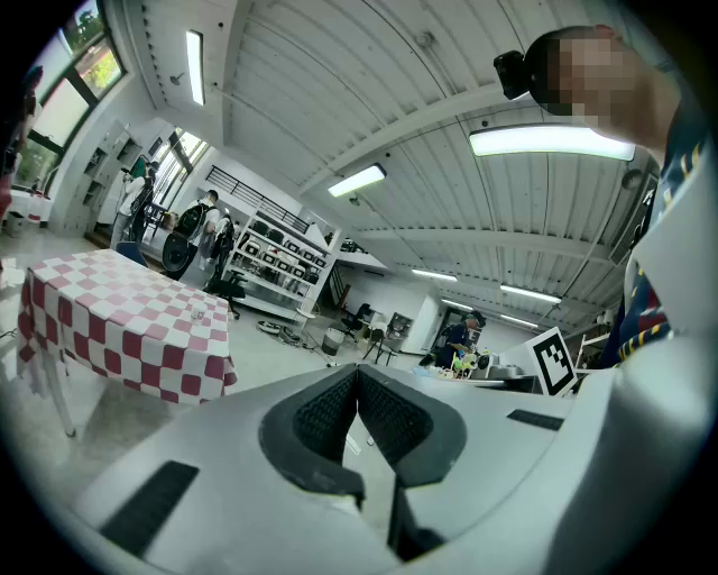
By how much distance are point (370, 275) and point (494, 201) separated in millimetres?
4508

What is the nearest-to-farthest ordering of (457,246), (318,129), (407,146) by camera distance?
(407,146), (318,129), (457,246)

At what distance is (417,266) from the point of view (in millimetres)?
5160

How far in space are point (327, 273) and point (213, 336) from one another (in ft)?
11.798

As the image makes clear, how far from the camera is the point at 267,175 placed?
309.7cm

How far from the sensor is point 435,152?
1.498m

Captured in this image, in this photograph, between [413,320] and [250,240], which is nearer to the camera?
[250,240]

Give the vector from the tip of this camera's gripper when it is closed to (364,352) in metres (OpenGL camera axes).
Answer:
(0.167, -1.660, -3.945)

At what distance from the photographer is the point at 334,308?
6036 millimetres

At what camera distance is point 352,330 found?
16.538 ft

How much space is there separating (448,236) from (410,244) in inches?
50.33

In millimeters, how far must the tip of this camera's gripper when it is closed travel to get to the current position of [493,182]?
2385

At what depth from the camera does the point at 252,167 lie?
2871 millimetres

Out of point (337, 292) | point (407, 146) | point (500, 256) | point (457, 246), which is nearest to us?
point (407, 146)

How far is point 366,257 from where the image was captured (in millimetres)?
5528

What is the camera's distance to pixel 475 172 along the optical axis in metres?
1.473

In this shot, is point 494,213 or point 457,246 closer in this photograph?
point 494,213

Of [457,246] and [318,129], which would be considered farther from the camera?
[457,246]

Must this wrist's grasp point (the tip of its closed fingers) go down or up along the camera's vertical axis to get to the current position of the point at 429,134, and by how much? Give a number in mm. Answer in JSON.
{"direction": "up", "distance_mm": 1585}

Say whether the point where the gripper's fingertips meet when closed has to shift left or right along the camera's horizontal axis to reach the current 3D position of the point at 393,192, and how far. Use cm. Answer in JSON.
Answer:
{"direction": "right", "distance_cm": 58.0}

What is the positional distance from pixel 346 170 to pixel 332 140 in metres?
0.562

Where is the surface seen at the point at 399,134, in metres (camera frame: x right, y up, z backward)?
(0.423, 1.474, -1.323)

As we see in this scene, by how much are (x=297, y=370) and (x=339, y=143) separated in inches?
122.58

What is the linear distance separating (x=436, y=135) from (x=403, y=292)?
4.615 m

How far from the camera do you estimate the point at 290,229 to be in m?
3.242

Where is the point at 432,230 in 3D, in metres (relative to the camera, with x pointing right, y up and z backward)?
(1.426, 1.000, -2.973)

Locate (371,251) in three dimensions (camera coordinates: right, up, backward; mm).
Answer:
(442, 973, -4972)
